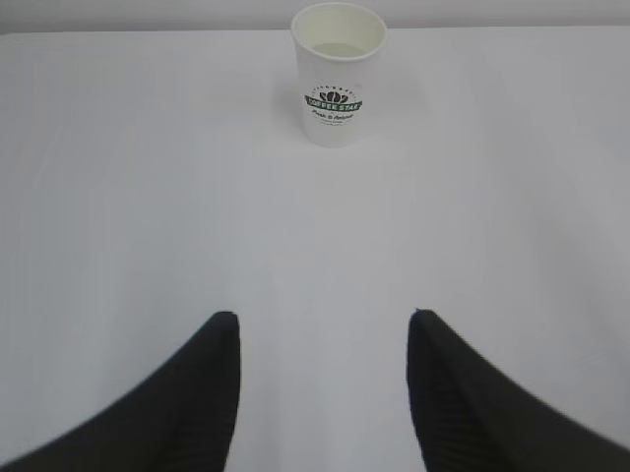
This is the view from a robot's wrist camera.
* **distance from camera to the spot at pixel <545, 314> (mm):** 389
* **the spot at pixel <254, 61> depth value (mm):** 588
* **depth reading for the spot at pixel <418, 339> (mm):** 108
* **camera-to-spot at pixel <391, 314> distance (mm):** 384
* **the spot at pixel <439, 452> depth value (mm):** 97
* **Distance (the spot at pixel <418, 339>, the spot at pixel <81, 36>) (mm):** 642
* **camera depth of the spot at pixel <81, 36> (mm):** 607
* **the spot at pixel <391, 314> to the spot at pixel <254, 61> straight line (mm):** 362
